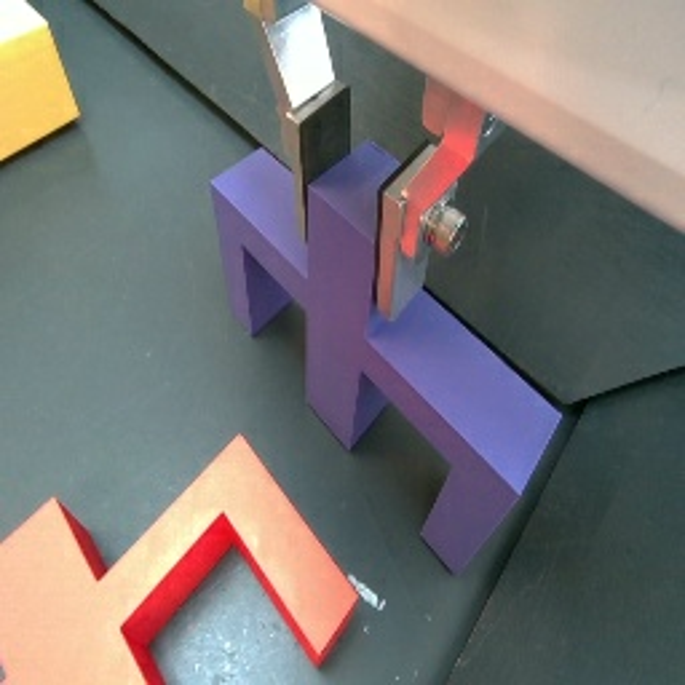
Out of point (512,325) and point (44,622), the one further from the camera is point (512,325).
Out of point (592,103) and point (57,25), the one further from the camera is point (57,25).
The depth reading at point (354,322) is 15.3 centimeters.
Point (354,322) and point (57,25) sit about 39.8 centimeters from each other.
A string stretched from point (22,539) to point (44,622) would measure 2.6 centimeters.
